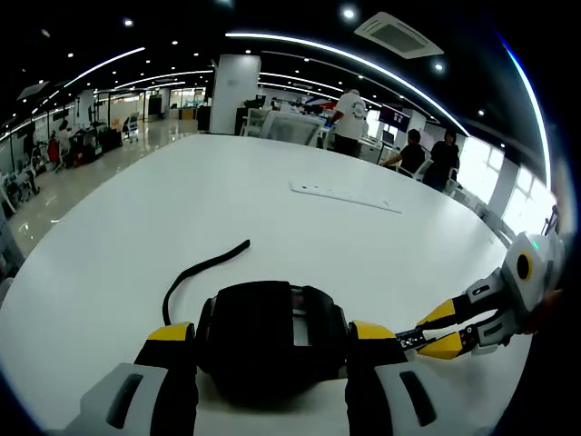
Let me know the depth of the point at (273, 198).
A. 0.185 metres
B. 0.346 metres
B
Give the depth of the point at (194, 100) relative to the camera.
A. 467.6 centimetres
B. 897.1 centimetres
A
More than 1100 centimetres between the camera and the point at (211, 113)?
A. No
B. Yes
A
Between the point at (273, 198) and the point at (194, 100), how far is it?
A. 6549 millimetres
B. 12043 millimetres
A
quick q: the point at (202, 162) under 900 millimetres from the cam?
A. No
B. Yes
B
